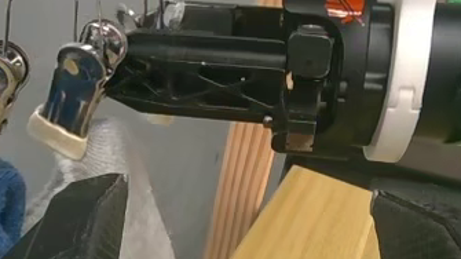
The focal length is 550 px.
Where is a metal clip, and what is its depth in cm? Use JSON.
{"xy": [90, 61], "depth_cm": 14.8}
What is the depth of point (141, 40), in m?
0.16
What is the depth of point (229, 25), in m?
0.19
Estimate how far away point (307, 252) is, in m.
0.50
